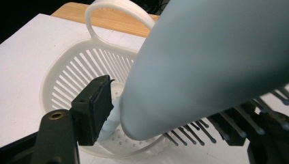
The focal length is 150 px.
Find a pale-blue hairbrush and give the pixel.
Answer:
[218, 58]

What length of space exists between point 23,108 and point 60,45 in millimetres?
147

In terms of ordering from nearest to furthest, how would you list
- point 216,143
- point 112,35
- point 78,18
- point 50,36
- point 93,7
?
point 93,7, point 216,143, point 112,35, point 50,36, point 78,18

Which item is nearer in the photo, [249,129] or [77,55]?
[249,129]

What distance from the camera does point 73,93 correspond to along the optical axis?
17.9 centimetres

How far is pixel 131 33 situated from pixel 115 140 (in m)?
0.23

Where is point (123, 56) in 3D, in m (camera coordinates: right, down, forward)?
(-0.022, -0.028, 0.158)

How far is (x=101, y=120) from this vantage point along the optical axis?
84 millimetres

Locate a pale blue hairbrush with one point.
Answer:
(211, 65)

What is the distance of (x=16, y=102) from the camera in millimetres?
257

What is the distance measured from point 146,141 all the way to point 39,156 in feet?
0.49

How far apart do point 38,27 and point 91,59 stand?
0.32m

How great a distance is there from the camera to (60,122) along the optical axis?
6.3cm

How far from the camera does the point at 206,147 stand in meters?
0.17

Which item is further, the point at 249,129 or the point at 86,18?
the point at 86,18

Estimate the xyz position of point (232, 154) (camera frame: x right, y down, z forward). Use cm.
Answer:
(9.8, 8.0, 16.3)

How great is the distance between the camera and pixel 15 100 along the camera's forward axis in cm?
26.0

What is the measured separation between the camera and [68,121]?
0.06 m

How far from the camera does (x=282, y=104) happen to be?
0.18 m
